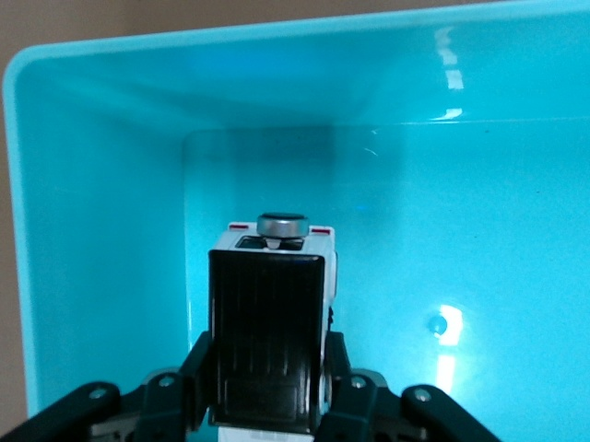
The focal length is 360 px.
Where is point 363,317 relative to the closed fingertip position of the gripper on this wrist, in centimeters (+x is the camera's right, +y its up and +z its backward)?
(4.8, 0.7, -3.4)

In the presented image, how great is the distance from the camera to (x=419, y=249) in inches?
7.49

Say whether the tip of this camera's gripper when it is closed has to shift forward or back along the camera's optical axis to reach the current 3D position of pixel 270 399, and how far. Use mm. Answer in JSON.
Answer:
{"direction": "back", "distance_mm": 29}

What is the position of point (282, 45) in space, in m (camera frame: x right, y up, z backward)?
(-0.005, 0.057, -0.114)

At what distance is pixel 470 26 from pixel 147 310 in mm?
179

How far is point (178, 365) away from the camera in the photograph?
8.34 inches

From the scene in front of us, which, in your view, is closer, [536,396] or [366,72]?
[366,72]

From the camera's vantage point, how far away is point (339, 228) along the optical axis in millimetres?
197

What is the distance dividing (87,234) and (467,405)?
20.8 centimetres

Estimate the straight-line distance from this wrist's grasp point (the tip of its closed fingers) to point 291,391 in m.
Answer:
0.031

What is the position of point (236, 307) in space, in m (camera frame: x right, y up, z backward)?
(-0.023, -0.032, -0.135)

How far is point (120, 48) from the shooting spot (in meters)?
0.113

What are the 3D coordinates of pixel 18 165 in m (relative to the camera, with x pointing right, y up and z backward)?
(-0.089, 0.018, -0.112)

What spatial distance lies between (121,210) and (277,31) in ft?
0.337

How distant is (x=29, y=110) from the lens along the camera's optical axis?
4.49 inches

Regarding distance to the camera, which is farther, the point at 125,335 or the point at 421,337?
the point at 421,337

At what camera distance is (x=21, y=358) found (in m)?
0.244

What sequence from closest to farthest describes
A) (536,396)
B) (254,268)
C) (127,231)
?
(254,268) → (127,231) → (536,396)

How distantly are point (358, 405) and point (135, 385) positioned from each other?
4.84 inches

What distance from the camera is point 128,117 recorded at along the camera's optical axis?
0.160m

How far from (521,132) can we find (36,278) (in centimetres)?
22.0

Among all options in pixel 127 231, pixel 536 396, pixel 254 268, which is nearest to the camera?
pixel 254 268

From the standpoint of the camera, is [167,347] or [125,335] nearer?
[125,335]

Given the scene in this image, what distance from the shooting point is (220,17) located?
0.654ft

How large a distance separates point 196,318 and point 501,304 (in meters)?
0.172

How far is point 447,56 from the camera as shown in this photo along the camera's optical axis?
0.121 meters

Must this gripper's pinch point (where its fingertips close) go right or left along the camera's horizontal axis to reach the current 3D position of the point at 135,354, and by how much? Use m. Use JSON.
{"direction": "left", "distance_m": 0.068}
